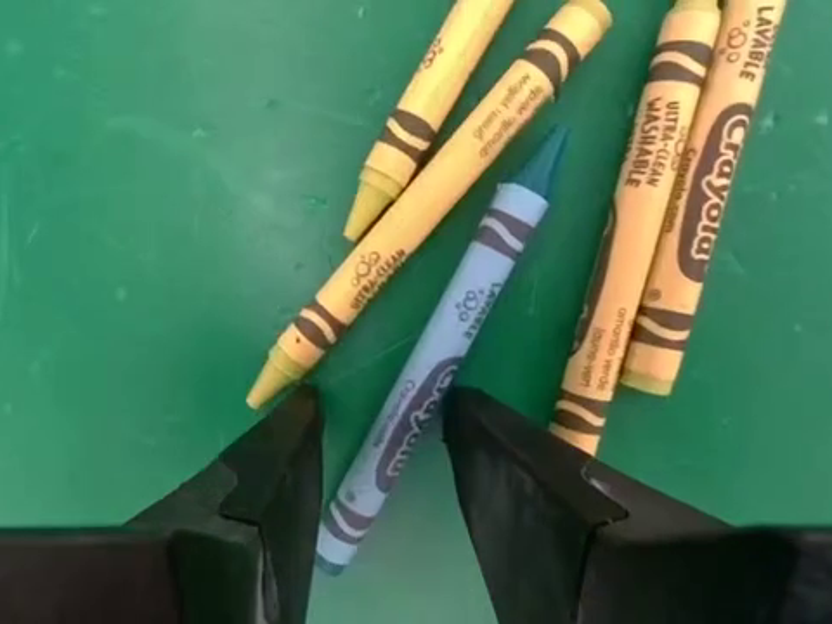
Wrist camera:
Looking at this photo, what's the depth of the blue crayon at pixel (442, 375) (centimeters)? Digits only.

10.0

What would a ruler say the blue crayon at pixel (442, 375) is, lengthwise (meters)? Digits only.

0.092

